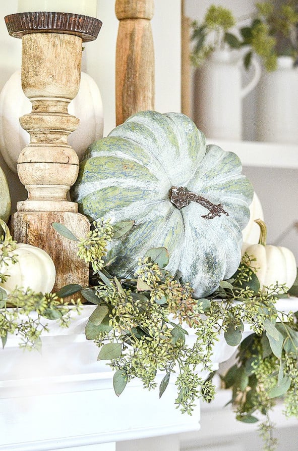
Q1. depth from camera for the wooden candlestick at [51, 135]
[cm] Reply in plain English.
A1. The camera depth at the wooden candlestick at [51, 135] is 86.5 cm.

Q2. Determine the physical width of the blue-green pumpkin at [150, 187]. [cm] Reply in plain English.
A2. The true width of the blue-green pumpkin at [150, 187] is 19.3 cm.

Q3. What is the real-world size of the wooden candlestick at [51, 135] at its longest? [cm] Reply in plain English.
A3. End to end, the wooden candlestick at [51, 135] spans about 28.1 cm.

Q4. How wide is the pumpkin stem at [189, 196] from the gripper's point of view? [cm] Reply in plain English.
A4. A grasp on the pumpkin stem at [189, 196] requires a jaw opening of about 2.3 cm.

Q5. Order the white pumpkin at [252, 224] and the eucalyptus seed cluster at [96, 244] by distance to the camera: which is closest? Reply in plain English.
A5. Measured from the camera, the closer of the white pumpkin at [252, 224] and the eucalyptus seed cluster at [96, 244] is the eucalyptus seed cluster.

